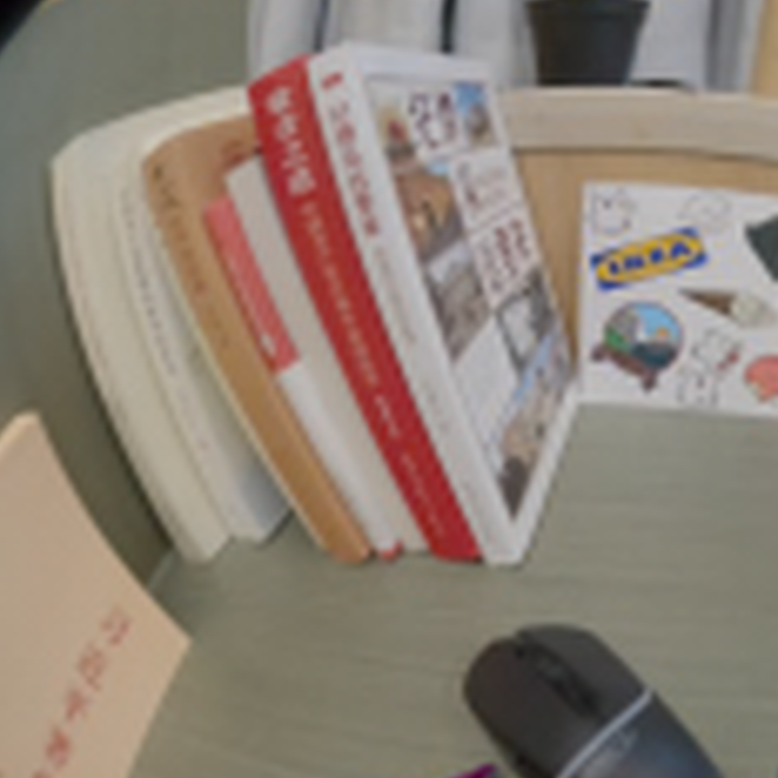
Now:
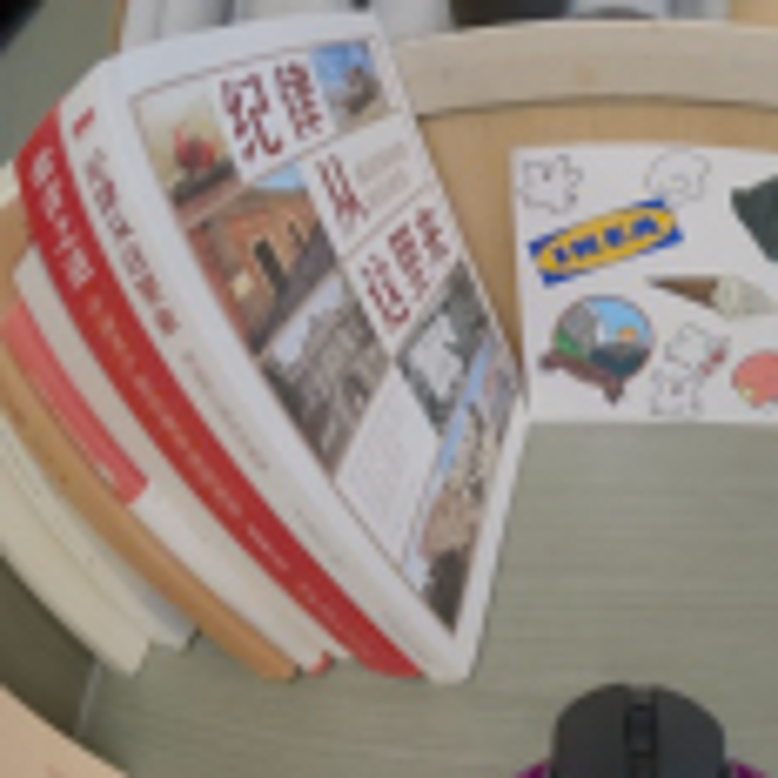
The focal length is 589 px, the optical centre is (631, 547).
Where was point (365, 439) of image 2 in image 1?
[474, 352]
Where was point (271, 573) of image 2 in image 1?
[382, 445]
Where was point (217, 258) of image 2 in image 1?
[406, 199]
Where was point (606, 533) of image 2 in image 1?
[637, 478]
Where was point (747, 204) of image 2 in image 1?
[758, 236]
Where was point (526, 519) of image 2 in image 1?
[573, 466]
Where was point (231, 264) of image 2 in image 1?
[412, 207]
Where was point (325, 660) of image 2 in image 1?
[397, 548]
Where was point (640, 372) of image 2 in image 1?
[671, 366]
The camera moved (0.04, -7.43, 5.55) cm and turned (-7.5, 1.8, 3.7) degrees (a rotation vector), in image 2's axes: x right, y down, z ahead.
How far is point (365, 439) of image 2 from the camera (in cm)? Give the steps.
Same point in image 1: (474, 352)
Lens distortion: too large to triangulate
Depth by eye ≈ 16.2 cm
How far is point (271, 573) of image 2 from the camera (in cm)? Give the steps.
Same point in image 1: (382, 445)
Lens distortion: too large to triangulate
Depth by eye ≈ 16.5 cm
